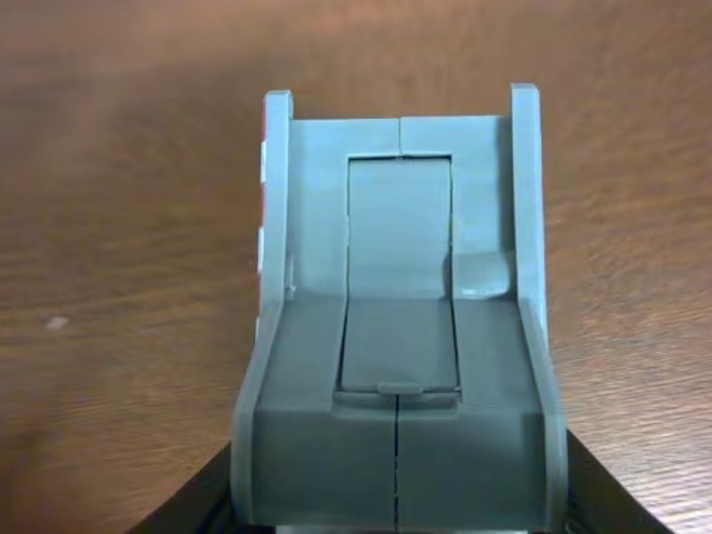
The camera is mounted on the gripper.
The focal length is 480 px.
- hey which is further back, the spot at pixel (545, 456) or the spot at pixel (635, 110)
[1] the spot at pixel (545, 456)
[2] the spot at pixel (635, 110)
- 2
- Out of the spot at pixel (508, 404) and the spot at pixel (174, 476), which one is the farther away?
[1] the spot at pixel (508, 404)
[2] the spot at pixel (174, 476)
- 2
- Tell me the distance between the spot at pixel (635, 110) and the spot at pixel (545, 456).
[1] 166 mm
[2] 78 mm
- 1
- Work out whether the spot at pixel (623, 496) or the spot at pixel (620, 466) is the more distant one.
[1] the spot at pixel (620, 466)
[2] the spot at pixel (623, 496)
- 1
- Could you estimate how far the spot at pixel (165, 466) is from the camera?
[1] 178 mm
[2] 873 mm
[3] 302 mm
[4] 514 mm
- 1
